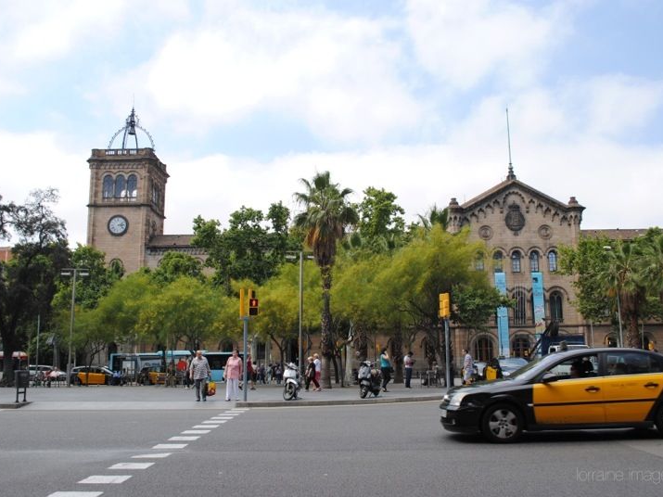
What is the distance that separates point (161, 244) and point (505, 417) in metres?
63.1

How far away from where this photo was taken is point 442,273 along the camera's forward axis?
30691 mm

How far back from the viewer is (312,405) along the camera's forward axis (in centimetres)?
1878

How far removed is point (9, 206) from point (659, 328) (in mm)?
53314

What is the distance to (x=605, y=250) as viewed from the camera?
145 feet

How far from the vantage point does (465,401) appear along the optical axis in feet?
32.2

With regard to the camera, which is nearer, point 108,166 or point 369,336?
point 369,336

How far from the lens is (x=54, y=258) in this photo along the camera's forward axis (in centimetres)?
3861

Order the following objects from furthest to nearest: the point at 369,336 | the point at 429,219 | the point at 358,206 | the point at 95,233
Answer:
the point at 95,233 > the point at 369,336 > the point at 358,206 > the point at 429,219

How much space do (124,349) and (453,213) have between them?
34579mm

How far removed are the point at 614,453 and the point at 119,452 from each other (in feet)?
22.7

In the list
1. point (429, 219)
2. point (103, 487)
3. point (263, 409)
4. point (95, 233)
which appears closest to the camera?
point (103, 487)

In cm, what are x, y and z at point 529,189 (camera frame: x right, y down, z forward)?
(1793, -534, 5852)

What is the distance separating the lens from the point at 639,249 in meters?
41.5

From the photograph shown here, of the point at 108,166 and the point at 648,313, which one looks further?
the point at 108,166

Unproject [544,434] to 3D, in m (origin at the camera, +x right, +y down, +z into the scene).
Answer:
(3.52, 3.07, 10.65)

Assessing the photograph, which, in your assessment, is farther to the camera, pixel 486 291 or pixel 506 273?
pixel 506 273

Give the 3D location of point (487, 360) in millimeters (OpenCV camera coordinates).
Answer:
(13488, 9677, 55808)

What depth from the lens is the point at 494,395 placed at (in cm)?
970

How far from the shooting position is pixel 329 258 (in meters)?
29.4

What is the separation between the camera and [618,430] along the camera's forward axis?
11063 millimetres

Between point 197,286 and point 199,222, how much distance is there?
12.1 meters

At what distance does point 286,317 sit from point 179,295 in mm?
7315
